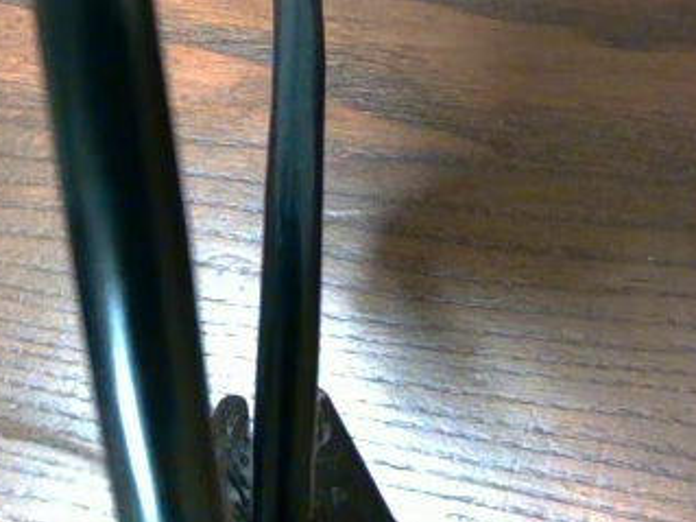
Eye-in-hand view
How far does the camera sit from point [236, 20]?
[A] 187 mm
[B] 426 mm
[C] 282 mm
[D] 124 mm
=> D
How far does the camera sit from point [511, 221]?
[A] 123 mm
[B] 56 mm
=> A
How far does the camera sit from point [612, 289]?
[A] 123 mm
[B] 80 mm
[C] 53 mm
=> A
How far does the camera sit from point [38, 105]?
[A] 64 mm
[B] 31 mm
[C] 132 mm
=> C
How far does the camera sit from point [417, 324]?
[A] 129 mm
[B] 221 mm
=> A
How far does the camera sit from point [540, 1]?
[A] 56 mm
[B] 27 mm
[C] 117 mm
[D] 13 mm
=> C
